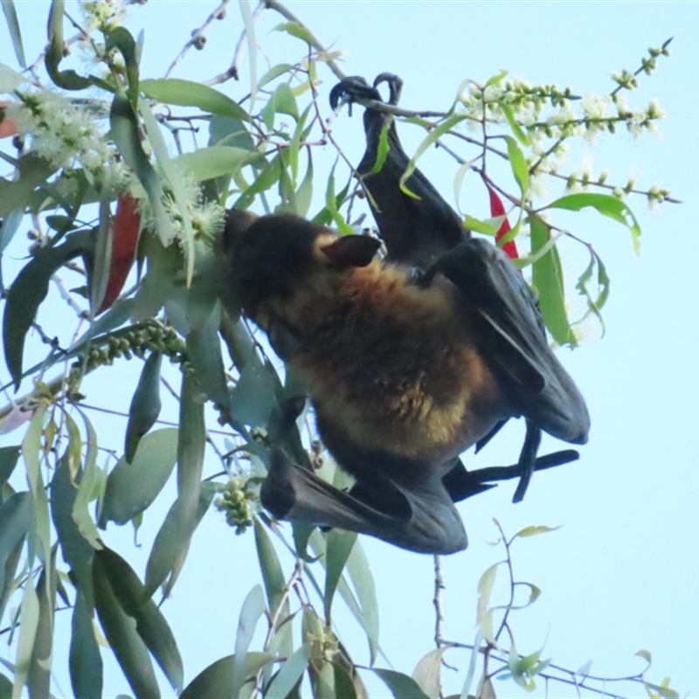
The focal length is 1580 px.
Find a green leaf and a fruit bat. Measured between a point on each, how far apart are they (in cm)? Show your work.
Green leaf: pixel (171, 182), depth ≈ 75.9 cm
Fruit bat: pixel (398, 356), depth ≈ 90.2 cm
Difference in the image plane ≈ 14.1 cm
Depth difference = 90.2 − 75.9 = 14.3 cm
Total distance = √(difference in the image plane² + depth difference²) = √(14.1² + 14.3²) = 20.1 cm
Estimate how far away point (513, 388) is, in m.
0.935
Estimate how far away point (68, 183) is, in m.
0.839
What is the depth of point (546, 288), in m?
0.940
